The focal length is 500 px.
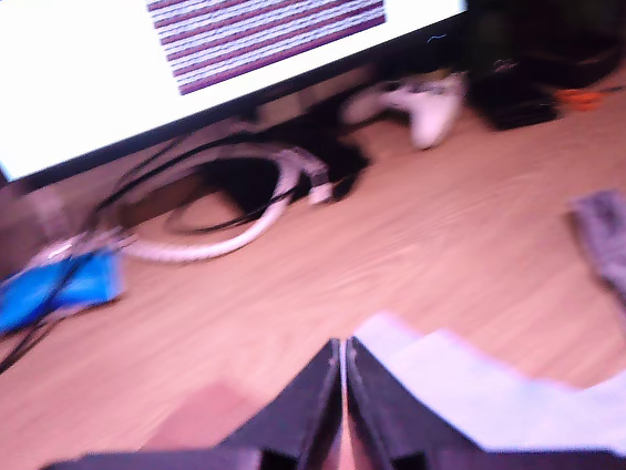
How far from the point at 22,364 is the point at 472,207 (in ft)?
1.479

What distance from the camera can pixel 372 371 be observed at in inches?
4.28

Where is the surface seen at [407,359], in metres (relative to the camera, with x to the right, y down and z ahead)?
(0.070, 0.093, 0.369)

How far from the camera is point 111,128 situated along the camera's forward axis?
478 mm

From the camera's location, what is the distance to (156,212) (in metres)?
0.607

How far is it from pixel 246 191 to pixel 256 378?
26.0 cm

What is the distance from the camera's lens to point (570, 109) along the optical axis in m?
0.644

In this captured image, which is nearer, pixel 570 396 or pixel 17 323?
pixel 570 396

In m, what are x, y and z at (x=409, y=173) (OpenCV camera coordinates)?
(0.114, -0.072, 0.589)

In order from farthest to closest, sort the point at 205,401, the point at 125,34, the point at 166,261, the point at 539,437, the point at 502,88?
the point at 502,88 > the point at 166,261 > the point at 125,34 > the point at 205,401 > the point at 539,437

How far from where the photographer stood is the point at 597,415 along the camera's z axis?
1.081ft

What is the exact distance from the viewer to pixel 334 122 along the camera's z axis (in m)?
0.708

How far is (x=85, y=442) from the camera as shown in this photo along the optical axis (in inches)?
14.77

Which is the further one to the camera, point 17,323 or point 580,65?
point 580,65

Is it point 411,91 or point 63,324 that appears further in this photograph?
point 411,91

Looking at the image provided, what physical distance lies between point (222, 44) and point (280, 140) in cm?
19.1

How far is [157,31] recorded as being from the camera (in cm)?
46.0

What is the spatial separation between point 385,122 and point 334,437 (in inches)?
24.53

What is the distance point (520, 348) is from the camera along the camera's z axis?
0.379 meters

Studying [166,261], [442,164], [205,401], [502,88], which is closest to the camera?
[205,401]

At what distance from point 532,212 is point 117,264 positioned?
1.416ft

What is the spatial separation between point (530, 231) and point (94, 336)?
41.8 centimetres

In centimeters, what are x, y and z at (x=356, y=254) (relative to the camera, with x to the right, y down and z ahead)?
(4.3, 1.9, 49.3)
